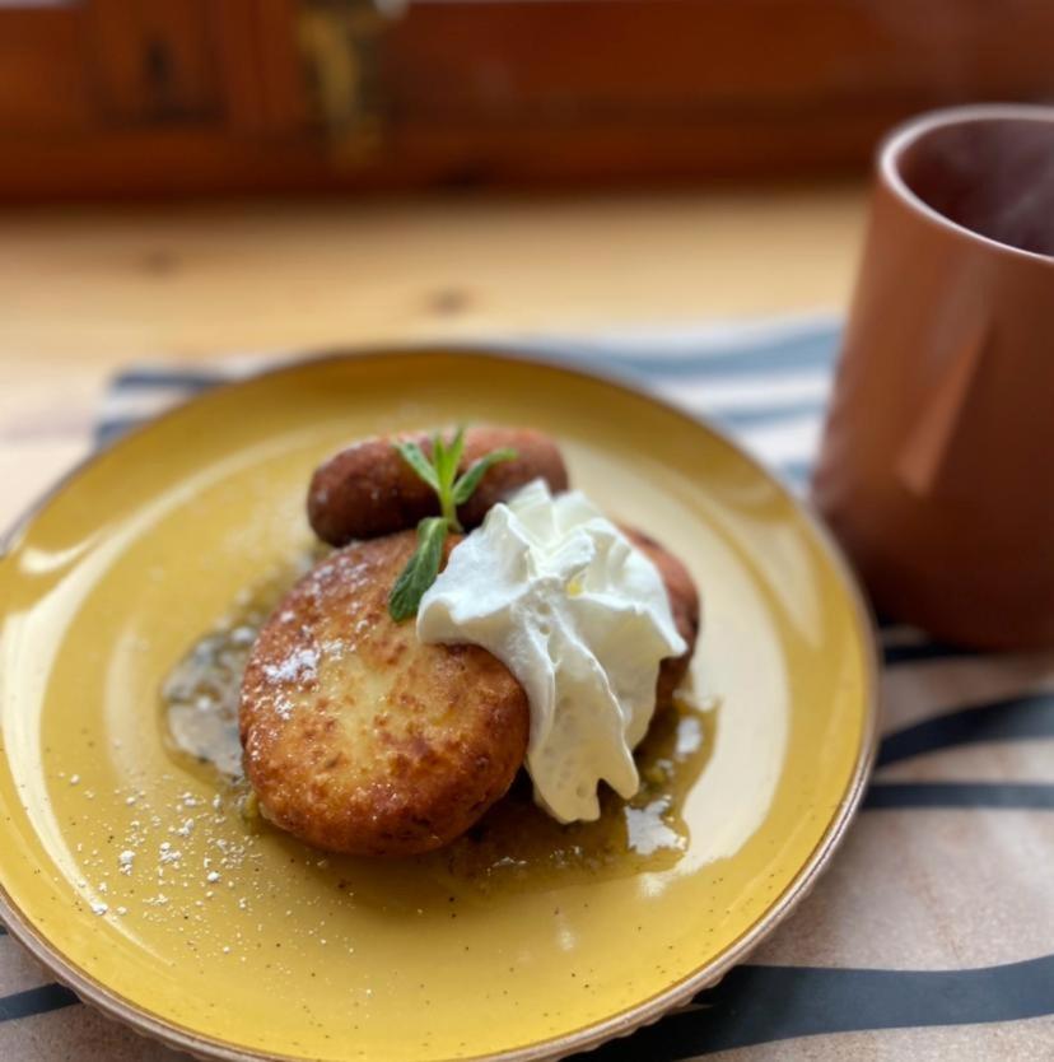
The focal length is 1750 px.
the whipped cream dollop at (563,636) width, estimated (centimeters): 5.8
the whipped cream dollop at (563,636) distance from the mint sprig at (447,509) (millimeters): 44
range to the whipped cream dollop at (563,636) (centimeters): 40.5
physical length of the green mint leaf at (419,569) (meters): 0.027
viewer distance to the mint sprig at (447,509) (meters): 0.422
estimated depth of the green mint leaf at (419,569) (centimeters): 40.7
